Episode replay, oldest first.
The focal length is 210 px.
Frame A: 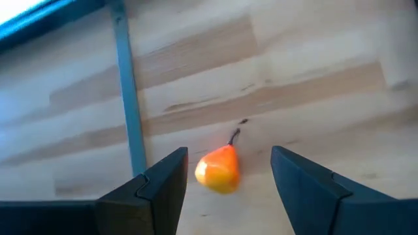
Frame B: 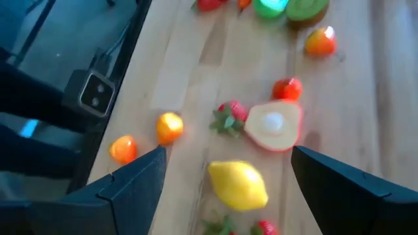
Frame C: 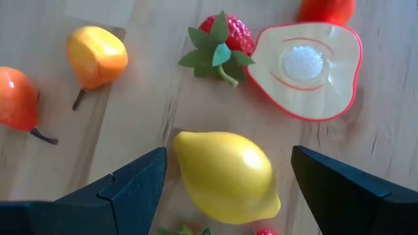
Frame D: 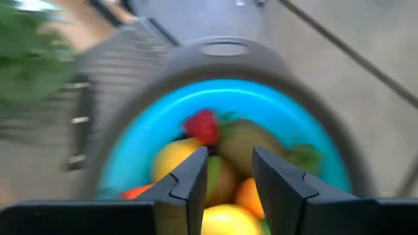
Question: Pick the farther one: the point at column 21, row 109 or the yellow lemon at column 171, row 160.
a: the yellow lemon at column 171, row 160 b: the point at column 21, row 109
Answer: b

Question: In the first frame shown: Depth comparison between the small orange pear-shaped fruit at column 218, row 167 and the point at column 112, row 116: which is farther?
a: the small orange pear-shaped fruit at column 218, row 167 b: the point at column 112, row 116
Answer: b

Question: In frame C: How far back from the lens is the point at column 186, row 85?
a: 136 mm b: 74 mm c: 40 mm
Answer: a

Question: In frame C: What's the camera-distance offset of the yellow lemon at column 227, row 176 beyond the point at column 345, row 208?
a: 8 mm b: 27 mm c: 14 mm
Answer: b

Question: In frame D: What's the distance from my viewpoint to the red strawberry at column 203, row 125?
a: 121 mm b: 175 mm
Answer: b

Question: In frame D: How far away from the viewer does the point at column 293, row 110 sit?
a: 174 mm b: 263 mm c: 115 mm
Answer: a

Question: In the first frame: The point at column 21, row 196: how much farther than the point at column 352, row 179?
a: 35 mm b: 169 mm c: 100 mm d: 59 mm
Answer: c

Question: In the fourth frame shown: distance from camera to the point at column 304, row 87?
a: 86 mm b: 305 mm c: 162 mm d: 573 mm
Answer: c

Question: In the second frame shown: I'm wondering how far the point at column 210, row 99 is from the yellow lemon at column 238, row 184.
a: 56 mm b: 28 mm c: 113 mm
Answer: c

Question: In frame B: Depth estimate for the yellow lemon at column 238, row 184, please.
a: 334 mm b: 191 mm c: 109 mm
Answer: b

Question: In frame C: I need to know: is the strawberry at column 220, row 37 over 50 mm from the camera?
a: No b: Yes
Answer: b

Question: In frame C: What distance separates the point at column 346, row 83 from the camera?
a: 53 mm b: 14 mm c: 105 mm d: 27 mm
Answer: c

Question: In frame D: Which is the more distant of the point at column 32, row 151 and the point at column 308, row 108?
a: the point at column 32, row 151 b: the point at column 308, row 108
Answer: a

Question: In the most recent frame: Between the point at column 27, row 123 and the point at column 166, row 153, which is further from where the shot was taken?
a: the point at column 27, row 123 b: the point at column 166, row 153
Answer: a

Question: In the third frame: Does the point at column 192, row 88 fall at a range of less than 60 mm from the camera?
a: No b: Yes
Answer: a

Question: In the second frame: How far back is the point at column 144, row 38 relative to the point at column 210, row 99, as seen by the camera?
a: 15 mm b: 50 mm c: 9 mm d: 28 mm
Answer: b

